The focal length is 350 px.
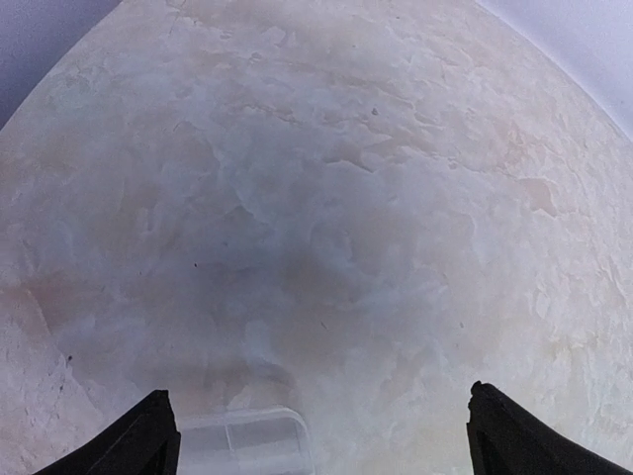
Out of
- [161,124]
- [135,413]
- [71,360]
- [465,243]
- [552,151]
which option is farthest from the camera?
[552,151]

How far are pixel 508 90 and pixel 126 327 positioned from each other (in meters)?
0.312

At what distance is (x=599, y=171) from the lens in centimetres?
25.2

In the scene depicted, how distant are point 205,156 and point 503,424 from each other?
0.552 ft

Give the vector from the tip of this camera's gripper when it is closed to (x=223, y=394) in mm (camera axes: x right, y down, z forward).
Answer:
(-44, 19, 49)

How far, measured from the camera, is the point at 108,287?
0.142m

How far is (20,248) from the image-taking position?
13.4cm

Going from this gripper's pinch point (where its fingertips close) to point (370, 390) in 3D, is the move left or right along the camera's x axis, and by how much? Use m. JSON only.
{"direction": "right", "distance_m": 0.024}

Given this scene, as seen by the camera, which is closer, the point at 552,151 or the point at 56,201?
the point at 56,201

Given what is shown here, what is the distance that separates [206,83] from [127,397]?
6.66 inches

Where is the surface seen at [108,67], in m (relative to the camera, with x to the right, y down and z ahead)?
(-0.127, -0.103, 0.169)

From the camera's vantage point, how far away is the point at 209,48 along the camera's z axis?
0.187 m

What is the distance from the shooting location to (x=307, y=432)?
14.6 centimetres

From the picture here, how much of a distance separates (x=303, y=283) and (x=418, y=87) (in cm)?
15.3

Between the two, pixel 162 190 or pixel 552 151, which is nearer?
pixel 162 190

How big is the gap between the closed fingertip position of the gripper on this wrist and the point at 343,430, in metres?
0.070

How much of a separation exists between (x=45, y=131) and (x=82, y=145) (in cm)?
3.1

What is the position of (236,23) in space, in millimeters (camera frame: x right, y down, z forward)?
(-53, -141, 197)

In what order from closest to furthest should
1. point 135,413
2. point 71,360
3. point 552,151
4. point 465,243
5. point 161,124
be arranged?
point 135,413 < point 71,360 < point 161,124 < point 465,243 < point 552,151

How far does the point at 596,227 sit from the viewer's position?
0.758 ft

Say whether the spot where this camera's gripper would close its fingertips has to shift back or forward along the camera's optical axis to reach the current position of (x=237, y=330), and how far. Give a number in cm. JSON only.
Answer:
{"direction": "forward", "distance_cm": 5.8}

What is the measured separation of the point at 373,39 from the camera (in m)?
0.219

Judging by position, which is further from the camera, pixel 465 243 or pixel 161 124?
pixel 465 243

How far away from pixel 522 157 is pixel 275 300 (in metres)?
0.203

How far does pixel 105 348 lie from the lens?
13.5cm

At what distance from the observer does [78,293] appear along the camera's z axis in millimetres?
138

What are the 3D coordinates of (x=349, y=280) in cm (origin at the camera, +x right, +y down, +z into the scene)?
(1.6, 2.1, 17.0)
